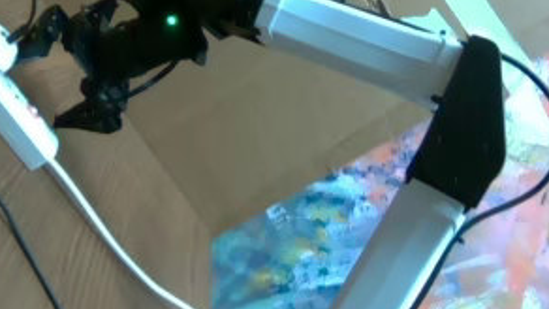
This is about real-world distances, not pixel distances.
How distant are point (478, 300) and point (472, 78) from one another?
2.634 feet

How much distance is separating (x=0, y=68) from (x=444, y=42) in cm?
40.6

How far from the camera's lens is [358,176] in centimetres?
111.0

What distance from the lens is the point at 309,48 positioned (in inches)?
23.02

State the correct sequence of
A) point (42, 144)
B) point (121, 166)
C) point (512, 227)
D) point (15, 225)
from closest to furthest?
point (15, 225), point (42, 144), point (121, 166), point (512, 227)

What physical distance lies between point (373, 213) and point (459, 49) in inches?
24.42

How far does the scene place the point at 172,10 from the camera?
60.5 cm

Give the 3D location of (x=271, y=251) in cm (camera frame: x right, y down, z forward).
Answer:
(-1.0, 17.8, 114.8)

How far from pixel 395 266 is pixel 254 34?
246mm

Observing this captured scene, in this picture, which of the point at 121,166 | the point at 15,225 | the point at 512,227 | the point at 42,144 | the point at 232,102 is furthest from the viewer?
the point at 512,227

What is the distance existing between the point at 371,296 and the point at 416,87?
0.188 metres

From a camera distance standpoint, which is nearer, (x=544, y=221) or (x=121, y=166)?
(x=121, y=166)

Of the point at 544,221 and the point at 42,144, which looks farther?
the point at 544,221

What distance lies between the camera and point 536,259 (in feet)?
3.940

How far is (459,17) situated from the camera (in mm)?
1008

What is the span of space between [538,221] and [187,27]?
825 mm

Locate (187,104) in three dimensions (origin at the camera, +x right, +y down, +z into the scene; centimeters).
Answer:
(-14.8, -8.3, 101.0)

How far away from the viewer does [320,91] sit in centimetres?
102.2

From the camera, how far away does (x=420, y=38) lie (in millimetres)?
563

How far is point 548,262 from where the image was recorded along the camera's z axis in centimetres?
120.6

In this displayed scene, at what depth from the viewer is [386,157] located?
109.8 cm

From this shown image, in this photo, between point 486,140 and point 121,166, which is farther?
point 121,166

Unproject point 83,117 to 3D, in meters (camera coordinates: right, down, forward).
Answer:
(-0.216, -0.041, 0.664)
